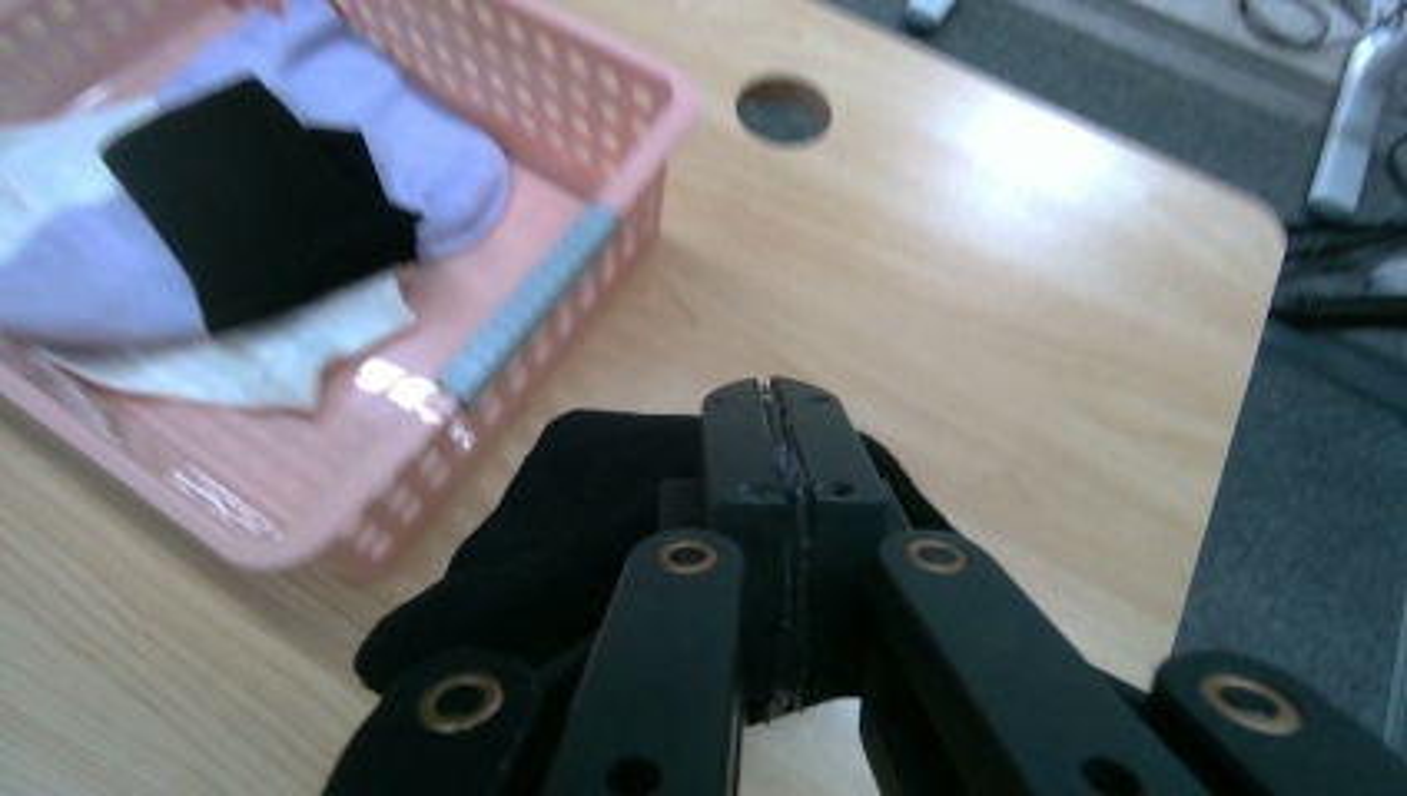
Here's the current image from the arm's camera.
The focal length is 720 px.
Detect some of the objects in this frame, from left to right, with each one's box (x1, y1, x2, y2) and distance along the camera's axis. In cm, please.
pink plastic basket: [0, 0, 697, 577]; 30.0 cm
lavender sock: [0, 196, 206, 345]; 27.6 cm
white cloth: [43, 272, 415, 411]; 28.4 cm
lavender sock: [156, 0, 511, 259]; 32.9 cm

